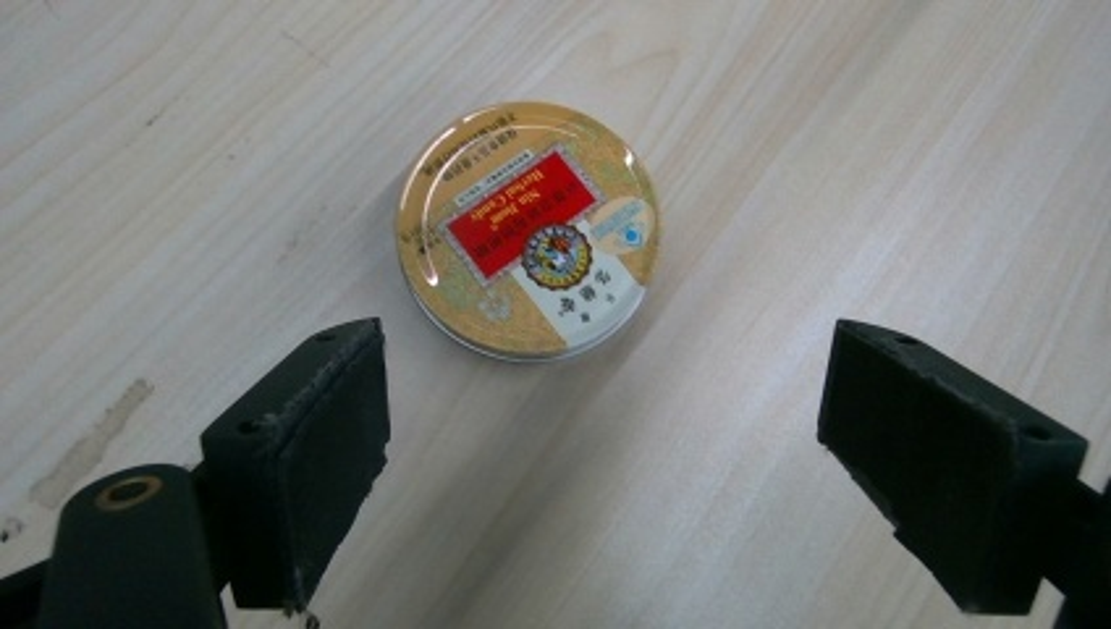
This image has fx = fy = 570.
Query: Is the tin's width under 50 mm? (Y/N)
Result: N
